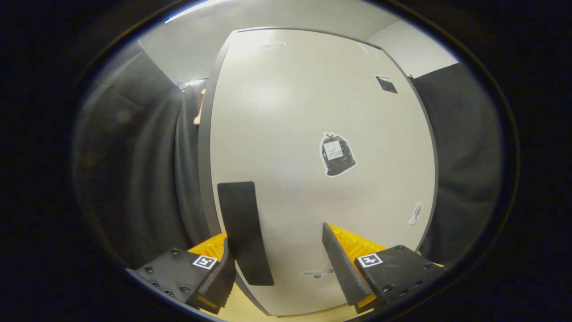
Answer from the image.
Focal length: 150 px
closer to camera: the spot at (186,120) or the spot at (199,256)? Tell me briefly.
Closer: the spot at (199,256)
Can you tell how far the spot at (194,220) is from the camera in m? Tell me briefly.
Close to 0.537 meters.
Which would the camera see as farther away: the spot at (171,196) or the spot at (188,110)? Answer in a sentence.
The spot at (188,110) lies farther out.
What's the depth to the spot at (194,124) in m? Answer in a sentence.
It's 0.622 meters away.
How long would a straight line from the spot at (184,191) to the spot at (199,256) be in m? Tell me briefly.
Approximately 0.653 meters.
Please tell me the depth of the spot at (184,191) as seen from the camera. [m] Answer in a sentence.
The spot at (184,191) sits about 0.551 meters away.
